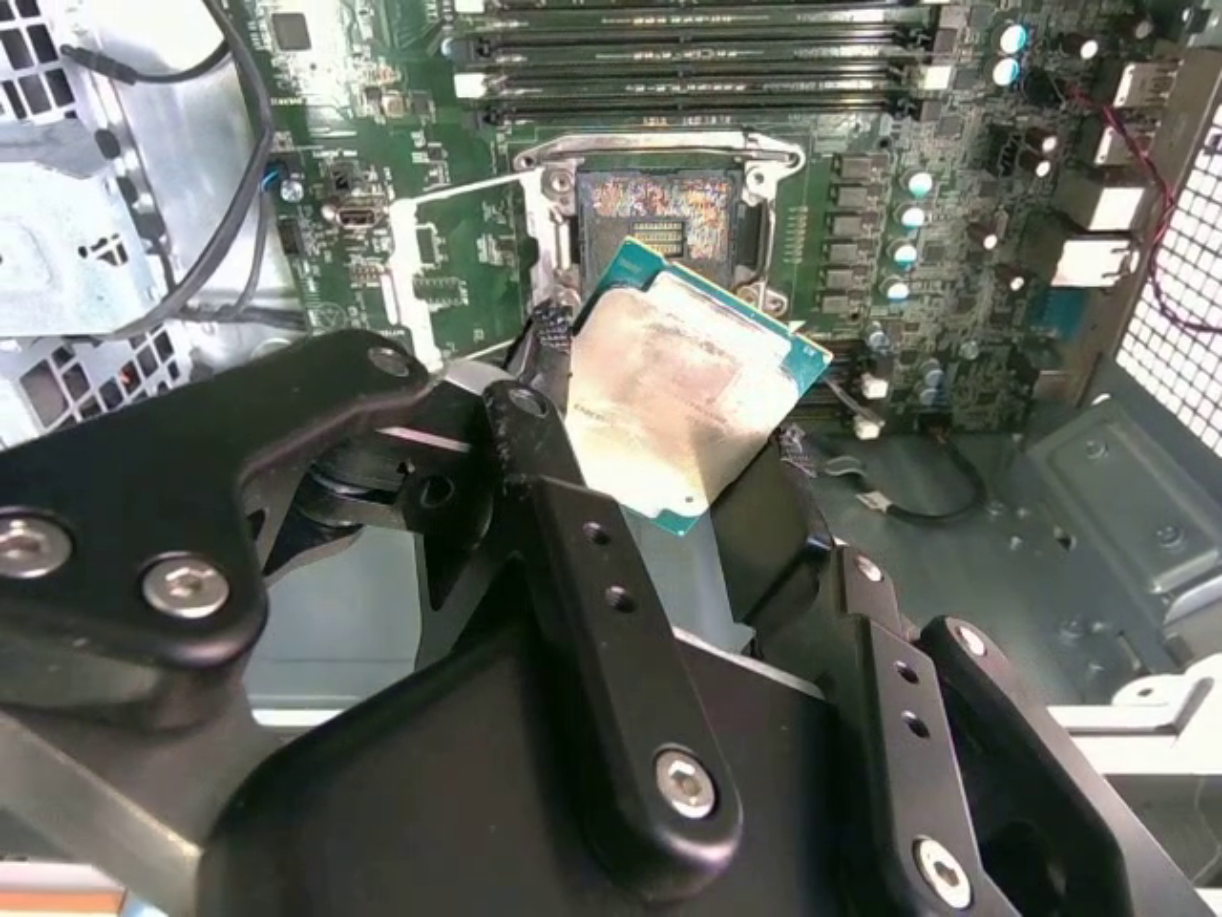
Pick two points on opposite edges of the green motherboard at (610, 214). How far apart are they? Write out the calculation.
True span ~ 30.0 cm
Endpoints: (279, 214), (1135, 214)
Span in the image = 1135 - 279 = 856 px
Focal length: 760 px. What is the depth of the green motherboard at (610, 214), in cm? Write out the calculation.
Depth = focal length * true span / span in the image = 760 * 30.0 / 856 = 26.6 cm
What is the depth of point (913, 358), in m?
0.312
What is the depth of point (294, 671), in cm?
22.9
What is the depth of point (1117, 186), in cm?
24.4
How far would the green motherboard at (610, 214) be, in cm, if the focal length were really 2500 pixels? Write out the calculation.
Depth = focal length * true span / span in the image = 2500 * 30.0 / 856 = 87.6 cm
